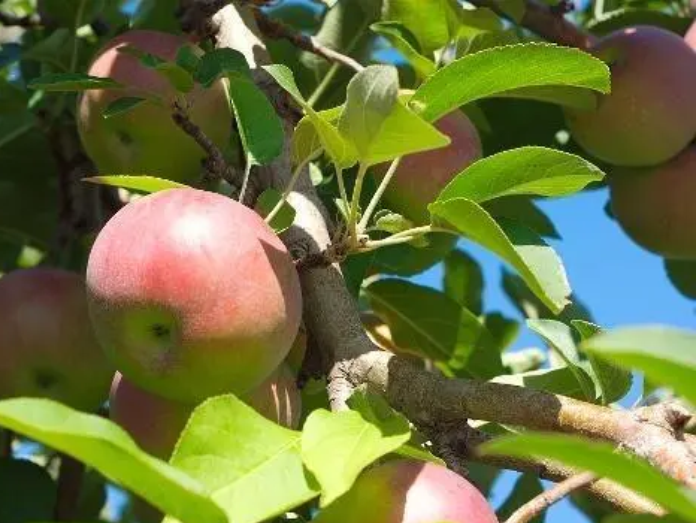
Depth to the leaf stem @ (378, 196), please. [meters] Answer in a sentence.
The distance between the lens and the leaf stem @ (378, 196) is 0.678 m.
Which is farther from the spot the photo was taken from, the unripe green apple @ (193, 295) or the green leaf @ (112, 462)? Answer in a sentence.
Depth comparison of the unripe green apple @ (193, 295) and the green leaf @ (112, 462): the farther is the unripe green apple.
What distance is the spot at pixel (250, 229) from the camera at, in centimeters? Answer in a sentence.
The spot at pixel (250, 229) is at a depth of 65.4 cm.
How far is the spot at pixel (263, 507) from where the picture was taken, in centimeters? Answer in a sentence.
The spot at pixel (263, 507) has a depth from the camera of 57.6 cm.
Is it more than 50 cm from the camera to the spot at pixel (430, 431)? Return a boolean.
true
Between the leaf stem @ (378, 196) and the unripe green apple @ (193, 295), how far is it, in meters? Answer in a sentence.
The Euclidean distance from the unripe green apple @ (193, 295) to the leaf stem @ (378, 196) measures 0.080 m.
